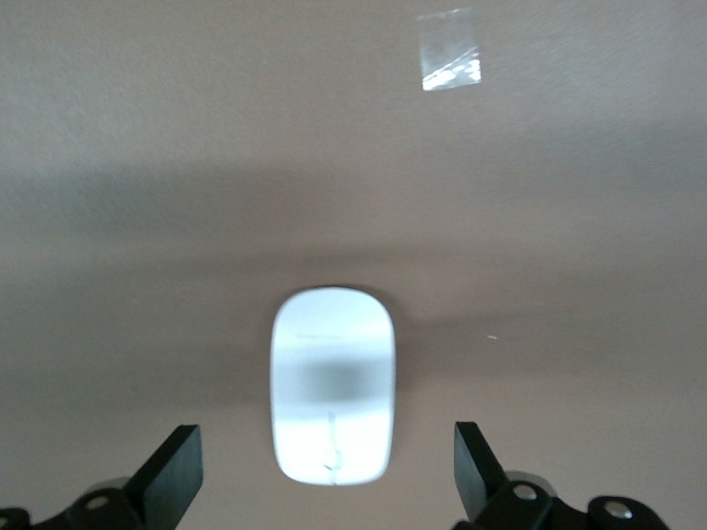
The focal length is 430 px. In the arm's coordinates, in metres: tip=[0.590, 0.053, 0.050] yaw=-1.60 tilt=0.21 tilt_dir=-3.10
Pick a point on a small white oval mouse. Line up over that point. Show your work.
Small white oval mouse: at (333, 352)
Where the gripper would land: (333, 370)
Error right in the picture ≈ 0.001 m
Error up in the picture ≈ 0.009 m
Picture right, in the arm's axes = (cos(yaw), sin(yaw)) = (cos(-1.60), sin(-1.60)) = (-0.029, -1.000)
Picture up, in the arm's axes = (-sin(yaw), cos(yaw)) = (1.000, -0.029)
Move = error right × picture right + error up × picture up = 0.001 × (-0.029, -1.000) + 0.009 × (1.000, -0.029) = (0.009, -0.001) m
Goal = tip + move = (0.590, 0.053) + (0.009, -0.001) = (0.599, 0.052) m
Length of the move = √(0.009² + (-0.001)²) = 0.009 m
Lined up to begin with (within 0.02 m)? 0.009 < 0.02, so yes
